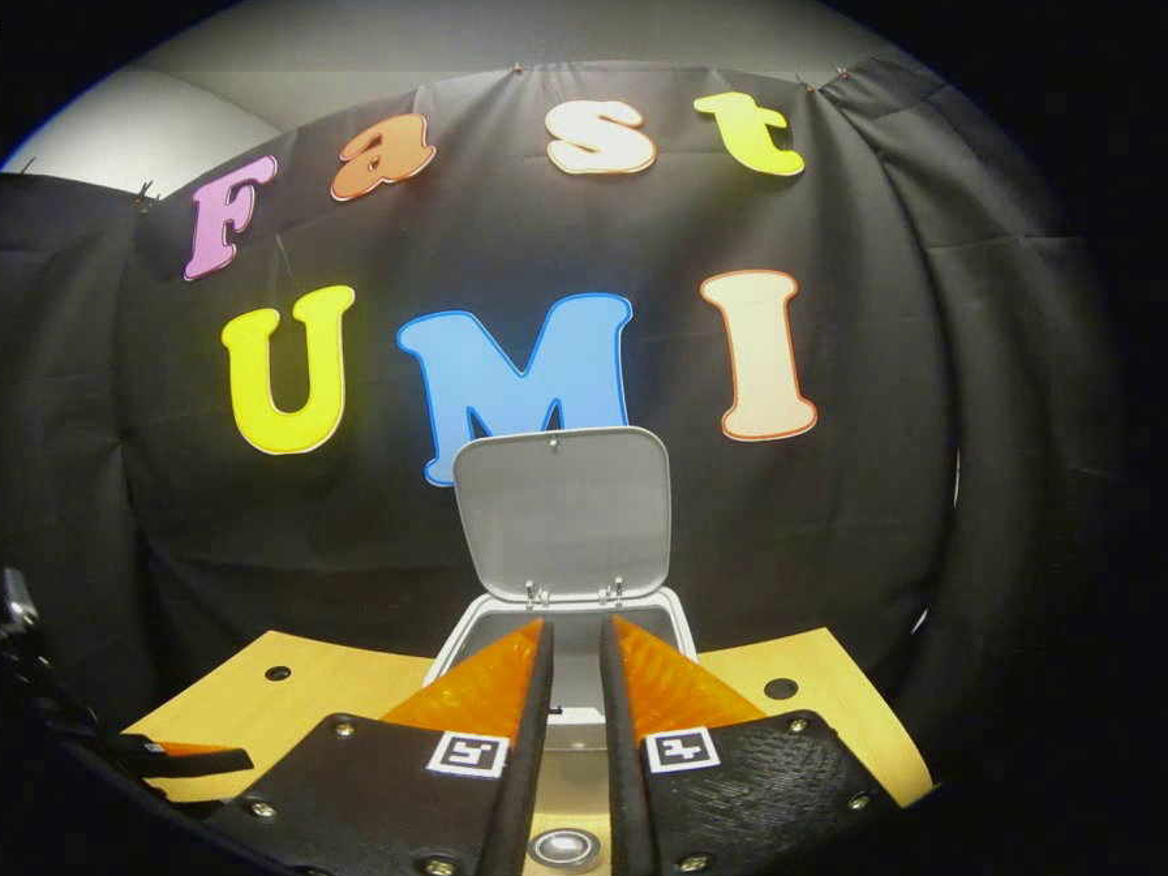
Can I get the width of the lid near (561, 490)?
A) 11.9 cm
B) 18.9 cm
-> B)
